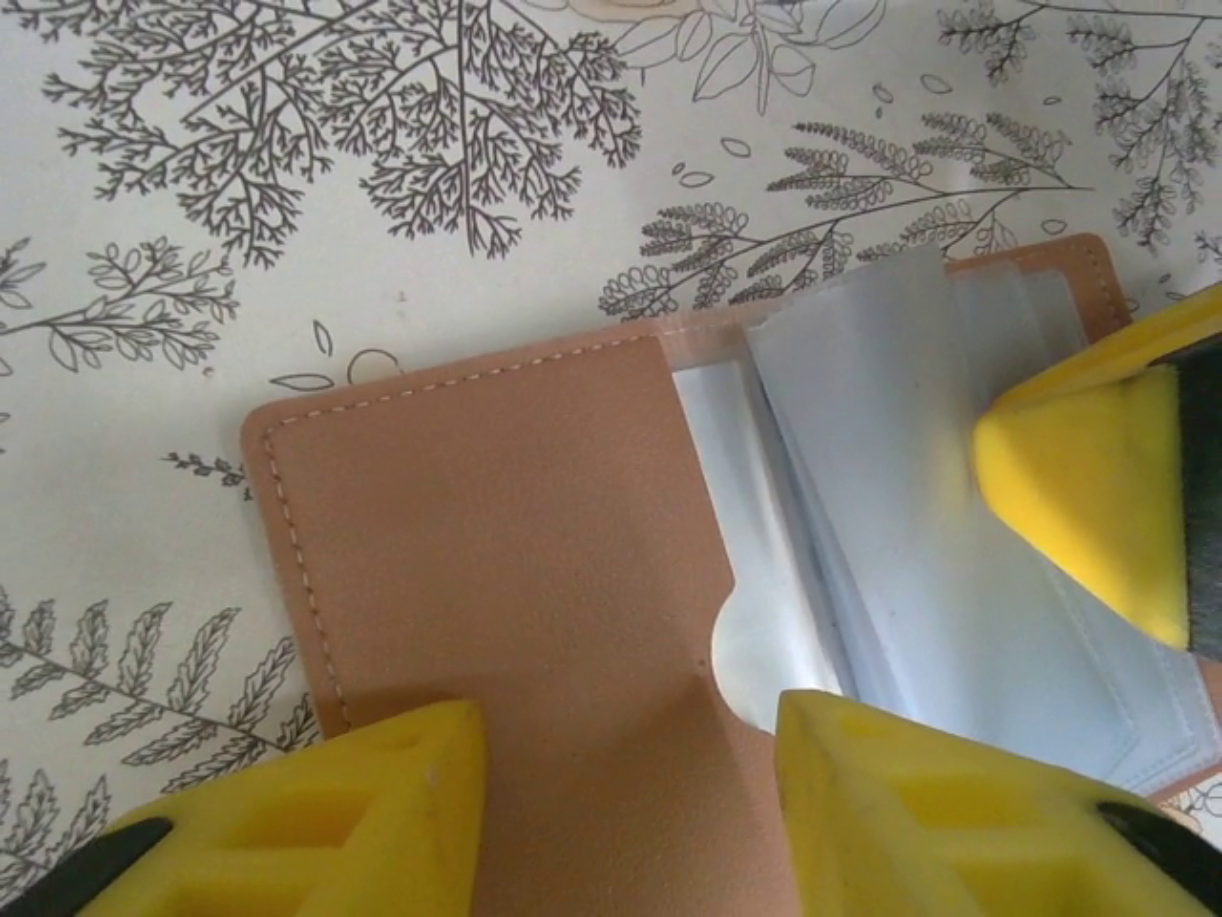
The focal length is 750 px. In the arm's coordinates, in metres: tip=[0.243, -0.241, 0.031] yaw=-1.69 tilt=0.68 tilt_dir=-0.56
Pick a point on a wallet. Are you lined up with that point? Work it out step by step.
Wallet: pixel (503, 530)
Going straight down, the gripper lands at: (595, 711)
Error right in the picture ≈ -0.014 m
Error up in the picture ≈ 0.026 m
Picture right, in the arm's axes = (cos(yaw), sin(yaw)) = (cos(-1.69), sin(-1.69)) = (-0.119, -0.993)
Picture up, in the arm's axes = (-sin(yaw), cos(yaw)) = (0.993, -0.119)
Move = error right × picture right + error up × picture up = -0.014 × (-0.119, -0.993) + 0.026 × (0.993, -0.119) = (0.027, 0.011) m
New position = tip + move = (0.243, -0.241) + (0.027, 0.011) = (0.270, -0.230) m
Length of the move = √(0.027² + 0.011²) = 0.029 m
Lined up (within 0.02 m)? 0.029 ≥ 0.02, so no
